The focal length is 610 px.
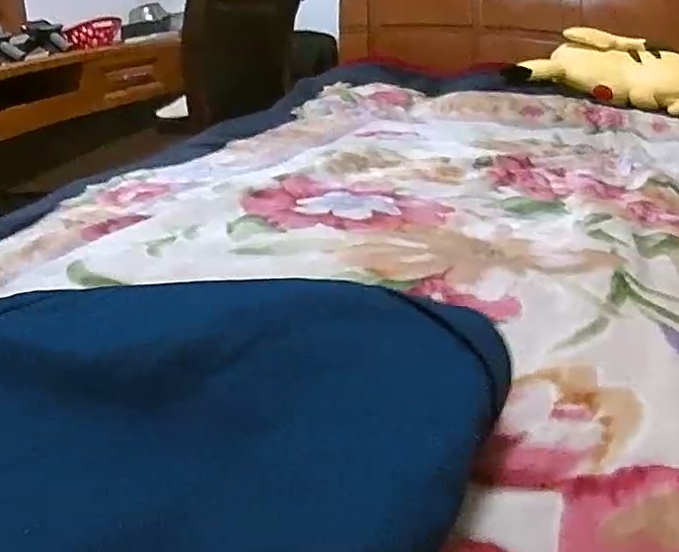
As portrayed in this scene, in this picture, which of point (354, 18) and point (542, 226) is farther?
point (354, 18)

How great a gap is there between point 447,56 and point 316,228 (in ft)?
4.155

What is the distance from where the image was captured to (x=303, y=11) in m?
1.834

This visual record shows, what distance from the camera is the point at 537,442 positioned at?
256 mm

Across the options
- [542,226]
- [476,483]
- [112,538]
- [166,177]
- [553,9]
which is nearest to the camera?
[112,538]

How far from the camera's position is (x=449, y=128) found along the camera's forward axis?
1102 millimetres

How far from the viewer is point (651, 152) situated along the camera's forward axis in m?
1.004

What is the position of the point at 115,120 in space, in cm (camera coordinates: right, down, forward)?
(-58.7, -45.2, 157.8)

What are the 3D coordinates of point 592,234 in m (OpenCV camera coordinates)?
(0.230, -0.049, 0.530)

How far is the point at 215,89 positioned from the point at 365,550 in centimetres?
124.9

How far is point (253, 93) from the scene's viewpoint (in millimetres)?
1401

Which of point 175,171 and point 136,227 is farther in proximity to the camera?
point 175,171

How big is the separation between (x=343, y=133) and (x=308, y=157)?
0.241m

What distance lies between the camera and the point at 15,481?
0.130 meters

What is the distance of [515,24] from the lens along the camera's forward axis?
4.979 ft

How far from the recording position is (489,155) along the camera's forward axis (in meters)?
0.888

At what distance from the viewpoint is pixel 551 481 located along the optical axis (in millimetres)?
232

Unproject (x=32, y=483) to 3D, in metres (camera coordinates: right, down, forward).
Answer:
(-0.076, 0.048, 0.131)

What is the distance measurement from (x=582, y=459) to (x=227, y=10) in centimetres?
121.9

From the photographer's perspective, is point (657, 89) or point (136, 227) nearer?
point (136, 227)

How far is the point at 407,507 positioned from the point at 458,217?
0.430 meters

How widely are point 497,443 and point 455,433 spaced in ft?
0.170

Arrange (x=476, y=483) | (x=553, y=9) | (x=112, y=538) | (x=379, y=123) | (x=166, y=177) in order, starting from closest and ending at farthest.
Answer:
(x=112, y=538) < (x=476, y=483) < (x=166, y=177) < (x=379, y=123) < (x=553, y=9)
